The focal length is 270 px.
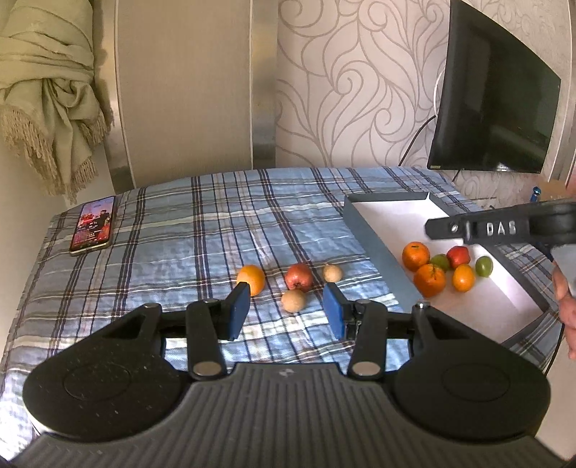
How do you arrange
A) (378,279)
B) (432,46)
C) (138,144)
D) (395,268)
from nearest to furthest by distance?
(395,268) < (378,279) < (138,144) < (432,46)

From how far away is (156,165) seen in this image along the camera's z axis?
540mm

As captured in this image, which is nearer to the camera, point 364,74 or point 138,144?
point 138,144

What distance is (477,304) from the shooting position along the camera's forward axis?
259mm

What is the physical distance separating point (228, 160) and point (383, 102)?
1.438 ft

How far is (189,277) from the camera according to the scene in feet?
0.994

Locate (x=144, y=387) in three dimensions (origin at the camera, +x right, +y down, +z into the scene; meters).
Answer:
(-0.034, 0.038, 0.049)

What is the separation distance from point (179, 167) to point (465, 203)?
0.633 meters

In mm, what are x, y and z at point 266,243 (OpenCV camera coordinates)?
(-27, 24, 361)

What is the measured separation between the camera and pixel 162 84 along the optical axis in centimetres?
45.1

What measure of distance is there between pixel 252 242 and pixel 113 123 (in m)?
0.406

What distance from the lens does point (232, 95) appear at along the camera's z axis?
1.656 feet

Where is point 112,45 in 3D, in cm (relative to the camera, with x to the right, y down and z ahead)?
(-35.0, -36.4, 36.1)

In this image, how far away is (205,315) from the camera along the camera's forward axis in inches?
3.52

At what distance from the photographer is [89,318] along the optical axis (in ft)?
0.758

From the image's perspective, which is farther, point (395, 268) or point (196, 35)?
point (196, 35)

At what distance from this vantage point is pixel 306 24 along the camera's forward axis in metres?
0.488

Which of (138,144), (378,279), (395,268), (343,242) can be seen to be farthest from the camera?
(138,144)

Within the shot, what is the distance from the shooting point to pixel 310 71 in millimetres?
558

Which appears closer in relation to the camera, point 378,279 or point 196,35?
point 378,279

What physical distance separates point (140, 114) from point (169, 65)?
0.118 meters

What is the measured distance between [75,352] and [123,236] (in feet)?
1.200

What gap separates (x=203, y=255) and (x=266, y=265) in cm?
8.5
